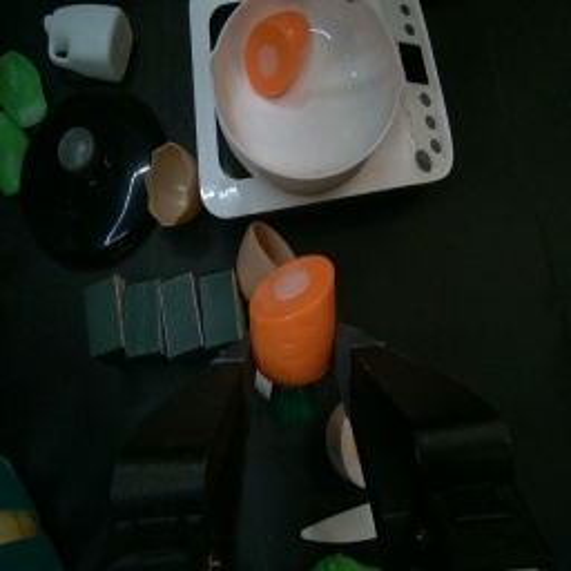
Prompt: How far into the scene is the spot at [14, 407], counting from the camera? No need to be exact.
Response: 22 centimetres

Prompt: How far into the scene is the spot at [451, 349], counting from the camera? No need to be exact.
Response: 22 centimetres

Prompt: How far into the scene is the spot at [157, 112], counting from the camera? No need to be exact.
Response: 25 centimetres

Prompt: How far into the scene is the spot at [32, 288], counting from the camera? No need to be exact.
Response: 23 centimetres

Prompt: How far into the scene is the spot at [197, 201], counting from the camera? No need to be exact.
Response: 23 centimetres

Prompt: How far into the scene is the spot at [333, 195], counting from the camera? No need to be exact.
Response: 20 centimetres

